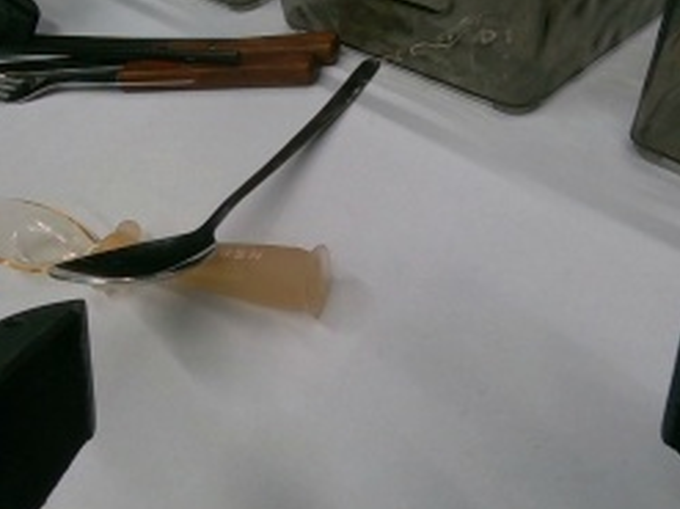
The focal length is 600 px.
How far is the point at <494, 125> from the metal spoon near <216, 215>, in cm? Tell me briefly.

Roughly 11.0 centimeters.

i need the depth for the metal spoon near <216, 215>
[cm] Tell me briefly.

About 19.9 centimeters from the camera.

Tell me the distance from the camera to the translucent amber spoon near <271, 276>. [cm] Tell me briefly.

17.4 centimeters, roughly.

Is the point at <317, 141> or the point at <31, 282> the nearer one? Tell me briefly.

The point at <31, 282>, it seems.

